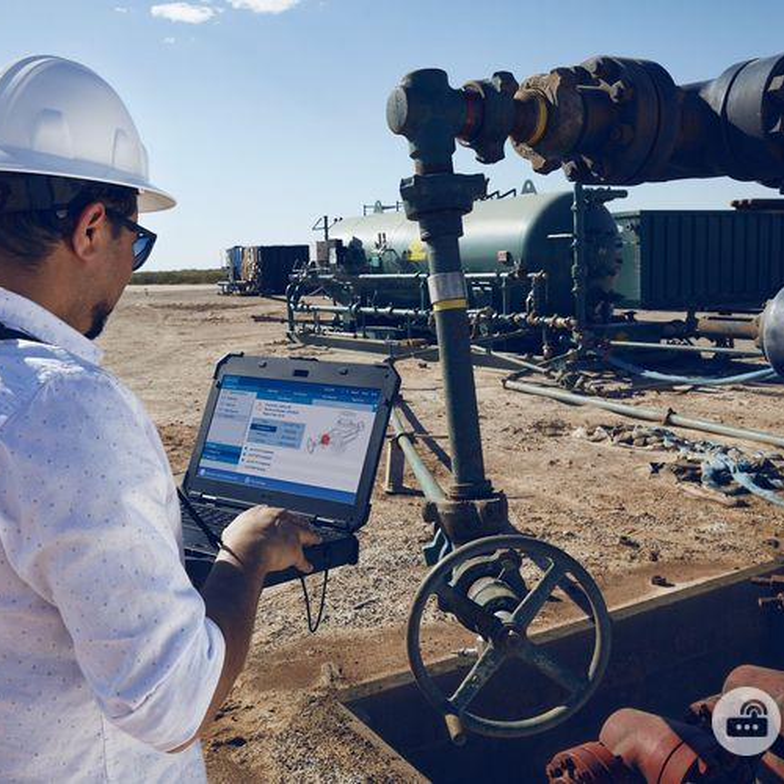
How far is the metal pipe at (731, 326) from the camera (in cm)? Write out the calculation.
Edges: (695, 327), (759, 327)
Actual size: about 21.7 cm
Apparent size = 759 - 695 = 64 px
Focal length: about 910 px
Distance from the camera = focal length * actual size / apparent size = 910 * 21.7 / 64 = 308.5 cm
